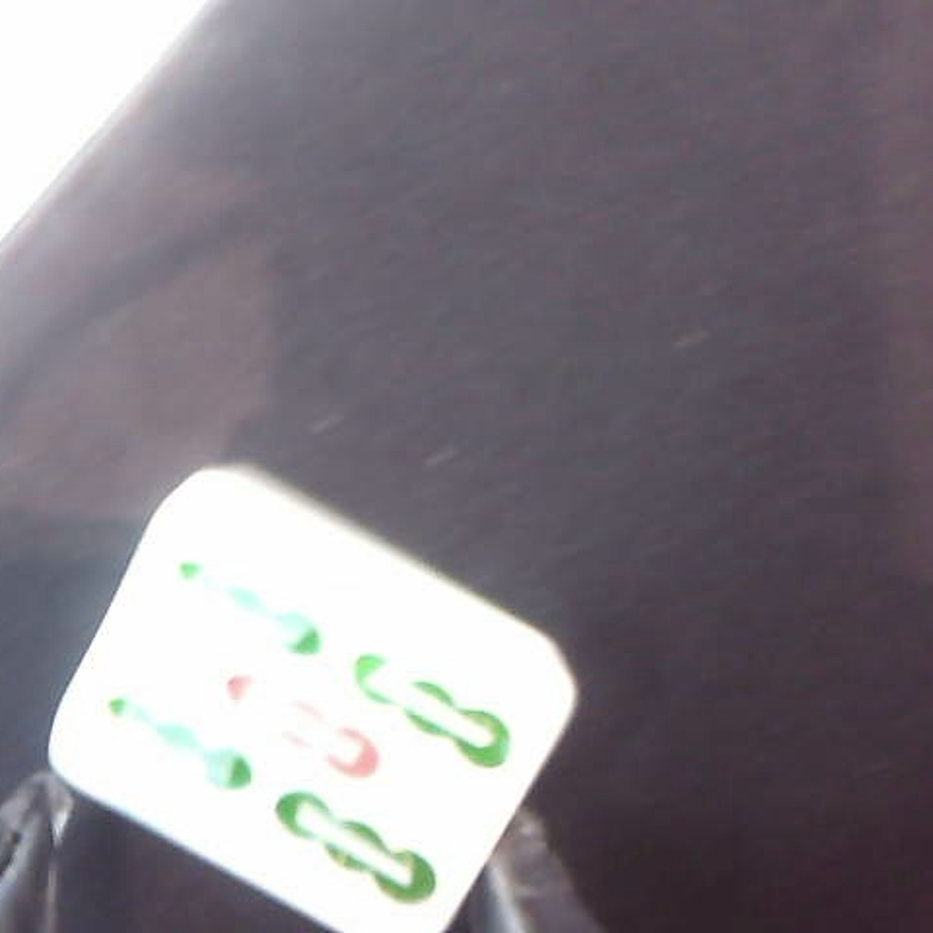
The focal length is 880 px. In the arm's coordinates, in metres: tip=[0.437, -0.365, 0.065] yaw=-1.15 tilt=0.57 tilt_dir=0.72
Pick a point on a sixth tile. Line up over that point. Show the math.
Sixth tile: at (311, 696)
Going straight down, the gripper lands at: (258, 822)
Offset right in the image: about 0.008 m
Offset up in the image: about 0.015 m
Image right, in the arm's axes = (cos(yaw), sin(yaw)) = (cos(-1.15), sin(-1.15)) = (0.408, -0.913)
Image up, in the arm's axes = (-sin(yaw), cos(yaw)) = (0.913, 0.408)
Move = offset right * image right + offset up * image up = 0.008 * (0.408, -0.913) + 0.015 * (0.913, 0.408) = (0.017, -0.001) m
Target = tip + move = (0.437, -0.365) + (0.017, -0.001) = (0.454, -0.366) m
Length of the move = sqrt(0.017^2 + (-0.001)^2) = 0.017 m
Lined up before moving (within 0.02 m)? 0.017 < 0.02, so yes
